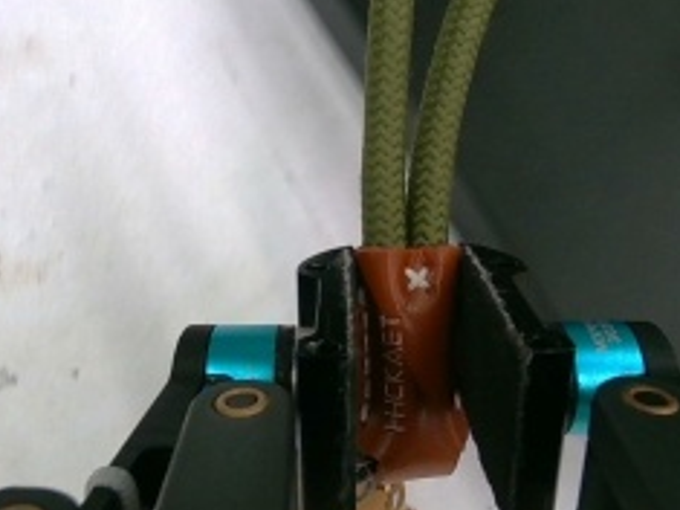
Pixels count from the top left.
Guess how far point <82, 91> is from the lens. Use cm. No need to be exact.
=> 20
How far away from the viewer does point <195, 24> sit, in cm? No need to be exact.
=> 21
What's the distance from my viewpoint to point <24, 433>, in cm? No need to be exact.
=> 17
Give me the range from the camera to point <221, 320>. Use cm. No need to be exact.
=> 18
